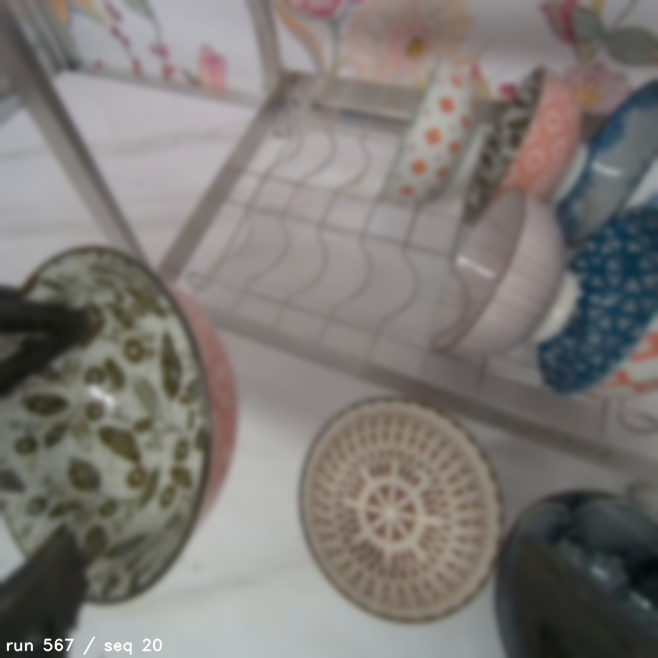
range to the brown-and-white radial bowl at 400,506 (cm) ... 29.2
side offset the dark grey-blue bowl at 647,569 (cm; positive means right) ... 19.9
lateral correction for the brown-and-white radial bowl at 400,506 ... right
